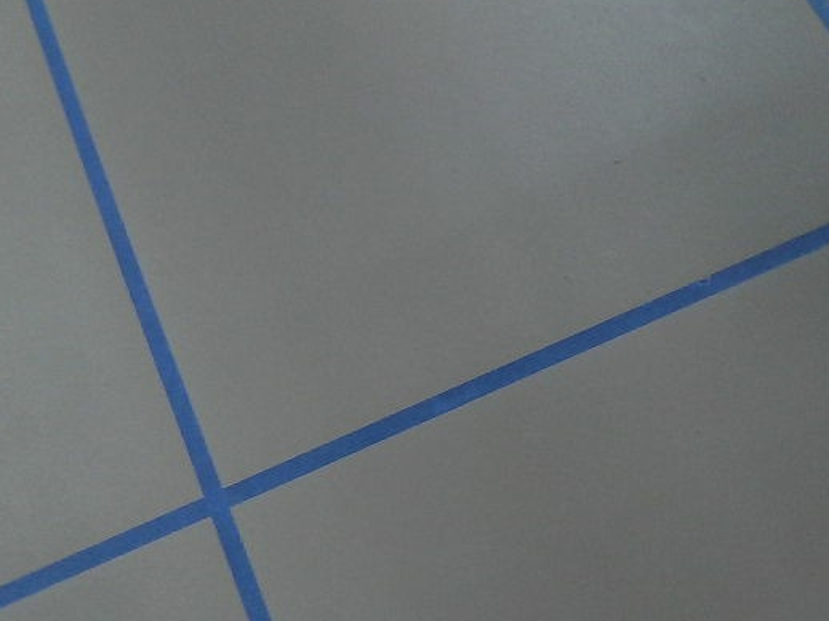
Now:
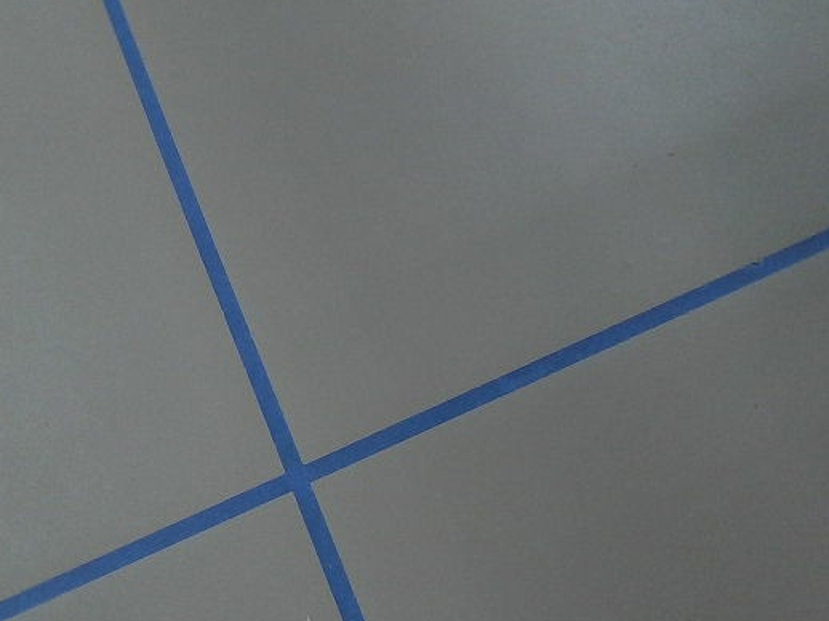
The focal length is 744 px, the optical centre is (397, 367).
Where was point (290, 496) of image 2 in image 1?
[208, 522]
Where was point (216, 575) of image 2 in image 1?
[128, 605]
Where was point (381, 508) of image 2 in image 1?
[304, 535]
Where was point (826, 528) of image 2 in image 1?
[765, 562]
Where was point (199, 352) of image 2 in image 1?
[115, 366]
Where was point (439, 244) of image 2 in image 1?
[372, 253]
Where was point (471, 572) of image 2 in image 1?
[396, 604]
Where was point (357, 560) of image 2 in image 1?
[277, 591]
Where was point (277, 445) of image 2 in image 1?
[196, 467]
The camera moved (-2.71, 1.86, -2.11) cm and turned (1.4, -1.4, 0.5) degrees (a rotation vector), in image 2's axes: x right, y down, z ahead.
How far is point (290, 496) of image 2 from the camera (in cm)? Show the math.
Match in image 1: (208, 522)
Lens distortion: small
With the camera's turn undone = (208, 522) rotated by (-1.4, 1.4, -0.5) degrees = (228, 542)
Parallax in x = 228 − 290 = -62 px
Pixels from centre = 228 − 397 = -169 px
Depth = (focal length × move right − pixels from centre × move ahead) ÷ parallax = (744 × (-2.71) − (-169) × (-2.11)) ÷ (-62) = (-2016.24 − 356.59) ÷ (-62) = -2372.83 ÷ (-62) = 38.3 cm
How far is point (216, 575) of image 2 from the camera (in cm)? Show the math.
Match in image 1: (128, 605)
Lens distortion: small
With the camera's turn undone = (128, 605) rotated by (-1.4, 1.4, -0.5) degrees = (148, 625)
Parallax in x = 148 − 216 = -68 px
Pixels from centre = 148 − 397 = -249 px
Depth = (focal length × move right − pixels from centre × move ahead) ÷ parallax = (744 × (-2.71) − (-249) × (-2.11)) ÷ (-68) = (-2016.24 − 525.39) ÷ (-68) = -2541.63 ÷ (-68) = 37.4 cm
